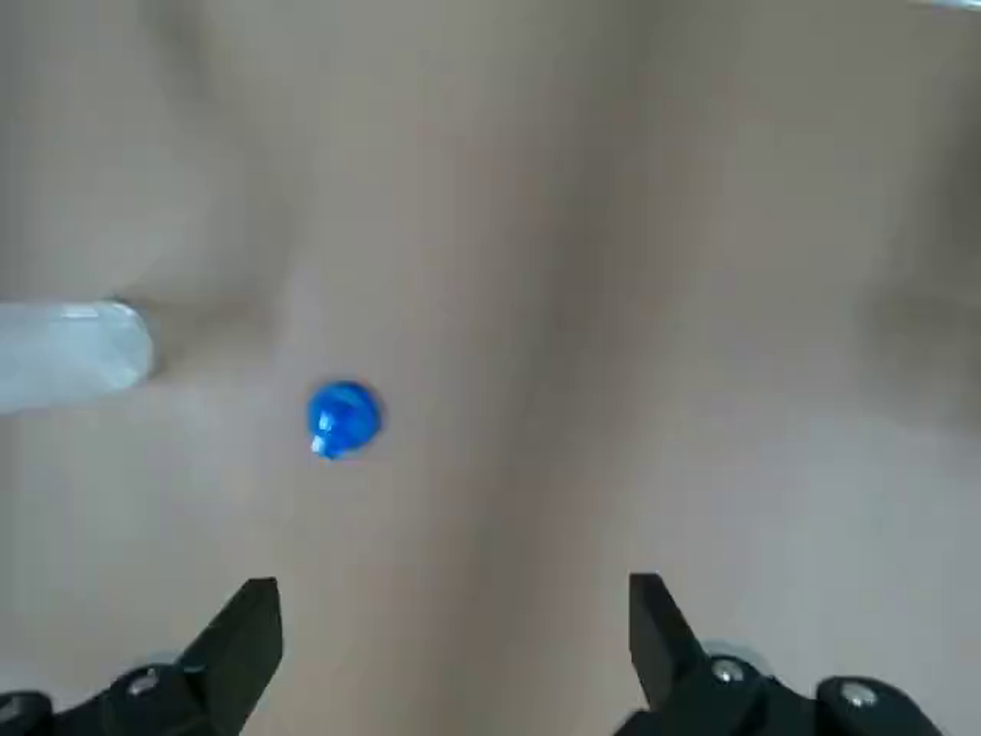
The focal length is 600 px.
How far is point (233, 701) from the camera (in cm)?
11.4
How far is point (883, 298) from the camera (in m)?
0.469
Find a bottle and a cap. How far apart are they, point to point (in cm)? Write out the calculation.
Bottle: pixel (78, 354), depth ≈ 48.4 cm
Cap: pixel (344, 419), depth ≈ 53.8 cm
Gap across the image ≈ 21.3 cm
Depth gap = 53.8 - 48.4 = 5.4 cm
Total distance = sqrt(gap across the image^2 + depth gap^2) = sqrt(21.3^2 + 5.4^2) = 22.0 cm
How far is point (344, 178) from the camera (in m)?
0.524
